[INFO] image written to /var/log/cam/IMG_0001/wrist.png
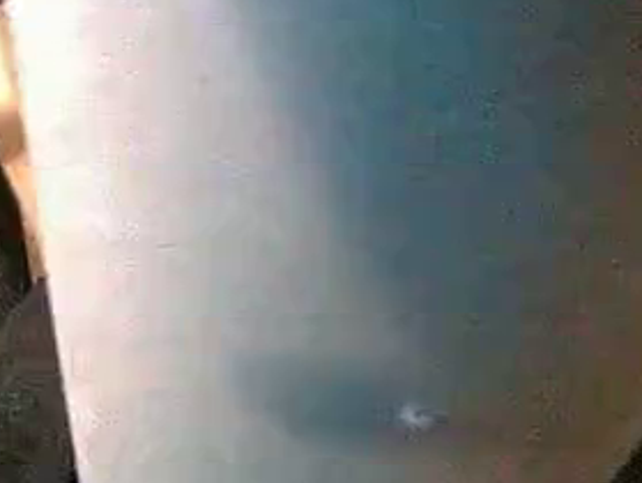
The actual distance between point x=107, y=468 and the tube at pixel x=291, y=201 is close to 3.1 cm.
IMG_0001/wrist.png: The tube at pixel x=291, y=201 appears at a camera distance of 4.8 cm.
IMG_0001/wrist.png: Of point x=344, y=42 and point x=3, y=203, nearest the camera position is point x=344, y=42.
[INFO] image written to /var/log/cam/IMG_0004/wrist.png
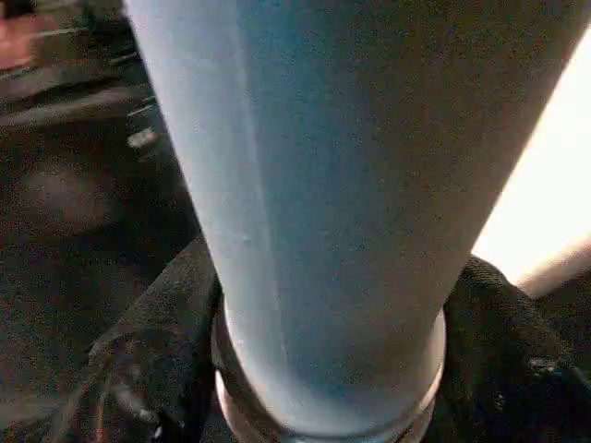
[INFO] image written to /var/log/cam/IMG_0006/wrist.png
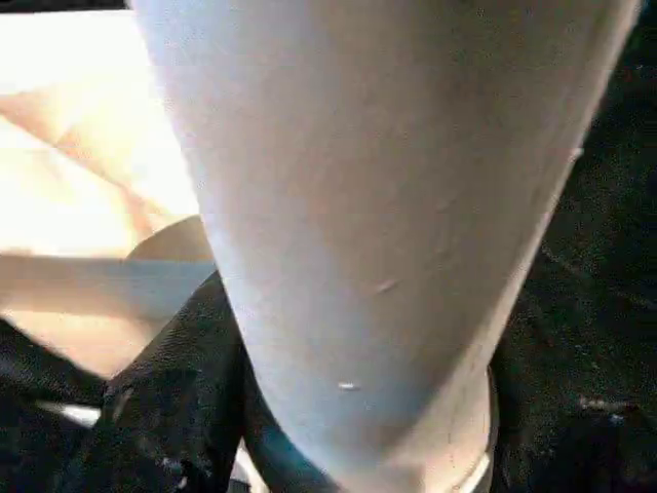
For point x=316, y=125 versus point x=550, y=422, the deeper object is point x=550, y=422.
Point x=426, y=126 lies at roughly 4.1 cm from the camera.
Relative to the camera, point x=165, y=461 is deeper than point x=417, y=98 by 2.2 cm.
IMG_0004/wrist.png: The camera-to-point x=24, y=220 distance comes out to 17.1 cm.
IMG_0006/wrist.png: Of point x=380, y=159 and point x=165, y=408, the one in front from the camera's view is point x=380, y=159.
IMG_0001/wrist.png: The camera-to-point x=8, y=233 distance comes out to 19.5 cm.
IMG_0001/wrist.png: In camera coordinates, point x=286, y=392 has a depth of 5.5 cm.
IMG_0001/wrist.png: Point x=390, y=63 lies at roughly 4.2 cm from the camera.
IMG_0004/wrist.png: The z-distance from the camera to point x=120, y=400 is 6.0 cm.
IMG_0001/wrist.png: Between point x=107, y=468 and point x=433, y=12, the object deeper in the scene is point x=107, y=468.
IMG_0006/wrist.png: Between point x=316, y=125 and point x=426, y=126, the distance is 1.1 cm.
